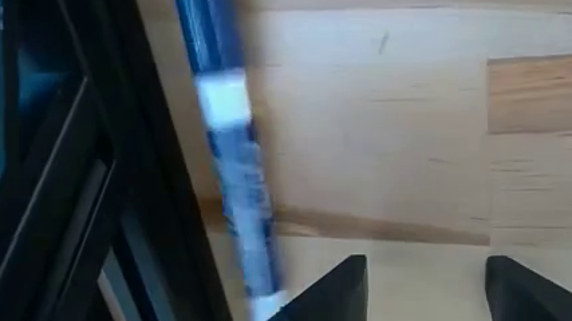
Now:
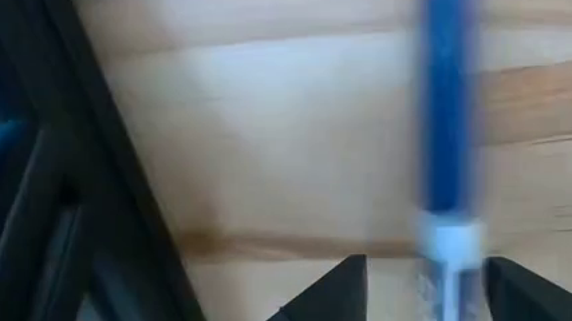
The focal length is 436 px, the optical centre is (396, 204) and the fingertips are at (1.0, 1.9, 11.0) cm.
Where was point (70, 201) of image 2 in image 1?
[102, 157]
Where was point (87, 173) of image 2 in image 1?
[123, 129]
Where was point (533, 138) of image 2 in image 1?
[568, 129]
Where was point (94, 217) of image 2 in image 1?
[125, 175]
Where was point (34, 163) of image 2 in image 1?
[69, 113]
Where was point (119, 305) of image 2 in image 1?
[143, 273]
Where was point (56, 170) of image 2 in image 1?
[95, 122]
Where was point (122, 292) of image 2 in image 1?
[147, 256]
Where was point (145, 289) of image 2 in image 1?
[169, 259]
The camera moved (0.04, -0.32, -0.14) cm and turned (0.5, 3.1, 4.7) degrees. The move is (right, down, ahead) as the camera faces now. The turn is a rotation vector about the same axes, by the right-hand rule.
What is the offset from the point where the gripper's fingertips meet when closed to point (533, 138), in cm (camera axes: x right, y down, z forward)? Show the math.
Same point in image 1: (568, 129)
Lens distortion: small
Corrected for the turn = (568, 129) rotated by (-0.5, -3.1, -4.7) degrees = (535, 122)
Disparity in y = 122 − 138 = -16 px
Pixels from centre = 122 − 204 = -82 px
Depth = (focal length × move down − pixels from centre × move ahead) ÷ disparity = (436 × (-0.32) − (-82) × (-0.14)) ÷ (-16) = (-139.52 − 11.48) ÷ (-16) = -151 ÷ (-16) = 9.4 cm
Right of the camera = (x − centre x) × depth ÷ focal length = (533 − 396) × 9.4 ÷ 436 = 3.0 cm
Down from the camera = (y − centre y) × depth ÷ focal length = (138 − 204) × 9.4 ÷ 436 = -1.4 cm
From the fingertips = (right, down, depth) − fingertips = (3.0, -1.4, 9.4) − (1.0, 1.9, 11.0) = (2.0, -3.3, -1.6) cm
Between the fingers? no
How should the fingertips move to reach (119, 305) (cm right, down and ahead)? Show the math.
Same point in image 1: (143, 273)
Lens distortion: small
Corrected for the turn = (143, 273) rotated by (-0.5, -3.1, -4.7) degrees = (117, 302)
Disparity in y = 302 − 305 = -3 px, too small to triangulate
Estimated depth ≈ 12.0 cm
Right of the camera = (x − centre x) × depth ÷ focal length = (119 − 396) × 12.0 ÷ 436 = -7.6 cm
Down from the camera = (y − centre y) × depth ÷ focal length = (305 − 204) × 12.0 ÷ 436 = 2.8 cm
From the fingertips = (right, down, depth) − fingertips = (-7.6, 2.8, 12.0) − (1.0, 1.9, 11.0) = (-8.6, 0.9, 1.0) cm
Between the fingers? no
